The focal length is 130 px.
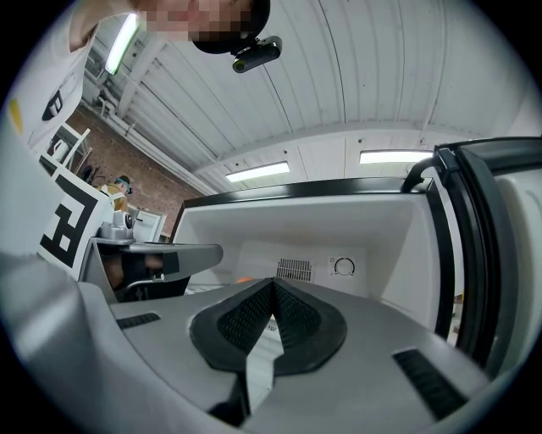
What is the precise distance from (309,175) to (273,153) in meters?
0.88

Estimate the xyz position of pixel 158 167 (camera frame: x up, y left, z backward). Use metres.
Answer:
(0.990, 2.353, -2.041)

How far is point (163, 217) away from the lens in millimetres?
1420

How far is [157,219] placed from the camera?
4.443 feet

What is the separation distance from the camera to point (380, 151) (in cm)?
122.3

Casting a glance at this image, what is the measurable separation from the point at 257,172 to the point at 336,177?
1.60 metres

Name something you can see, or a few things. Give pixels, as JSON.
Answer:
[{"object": "round dial", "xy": [344, 265]}, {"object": "vent grille", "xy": [294, 269]}]

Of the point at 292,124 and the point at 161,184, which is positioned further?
the point at 161,184

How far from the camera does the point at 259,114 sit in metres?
1.46

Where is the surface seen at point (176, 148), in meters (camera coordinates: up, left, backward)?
(1.374, 1.980, -2.104)

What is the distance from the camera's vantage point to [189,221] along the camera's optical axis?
0.771ft

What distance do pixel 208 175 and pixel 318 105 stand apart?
267.6cm

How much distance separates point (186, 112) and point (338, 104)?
2.11 metres

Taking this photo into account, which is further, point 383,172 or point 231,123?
point 383,172

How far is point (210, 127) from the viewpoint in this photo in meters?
1.67

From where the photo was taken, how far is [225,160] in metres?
2.10

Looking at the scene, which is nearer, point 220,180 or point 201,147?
point 201,147

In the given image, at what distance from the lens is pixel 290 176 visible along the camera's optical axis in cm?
261.7
